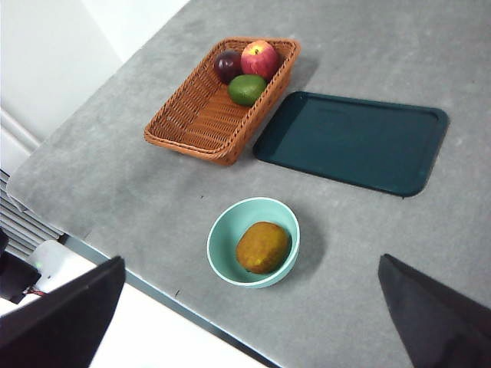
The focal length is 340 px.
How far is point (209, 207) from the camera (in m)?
0.546
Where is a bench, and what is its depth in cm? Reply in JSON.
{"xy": [139, 192], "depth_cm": 61.3}
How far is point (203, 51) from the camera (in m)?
0.828
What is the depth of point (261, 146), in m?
0.582
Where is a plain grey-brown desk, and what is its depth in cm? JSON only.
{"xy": [368, 46], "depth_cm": 65.6}
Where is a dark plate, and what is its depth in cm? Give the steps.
Location: (353, 139)
Edge pixels: (272, 116), (436, 156)
Size in pixels = √((436 - 272)² + (156 - 116)²) = 169 px
Actual size ≈ 26.9 cm
Distance from the camera = focal length × actual size / size in pixels = 340 × 26.9 / 169 = 54.1 cm
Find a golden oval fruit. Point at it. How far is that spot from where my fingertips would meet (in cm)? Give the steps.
Where the fingertips would meet: pixel (254, 266), depth ≈ 12.3 cm
Golden oval fruit: pixel (262, 247), depth ≈ 42.5 cm
Ahead = object depth - fingertip depth = 42.5 - 12.3 = 30.2 cm
Right of the fingertips ≈ 1.3 cm
Down from the fingertips ≈ 5.0 cm
Straight-line distance = √(ahead² + right² + down²) = √(30.2² + 1.3² + 5.0²) = 30.6 cm
